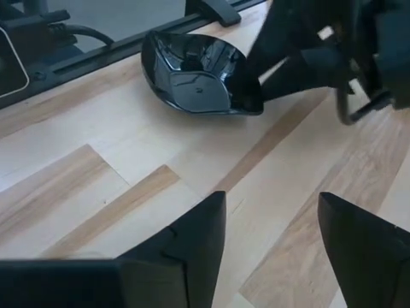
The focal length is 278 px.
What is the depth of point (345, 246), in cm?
8.3
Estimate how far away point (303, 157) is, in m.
0.22
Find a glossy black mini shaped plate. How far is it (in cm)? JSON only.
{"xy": [196, 70], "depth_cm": 19.2}
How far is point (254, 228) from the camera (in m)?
0.17
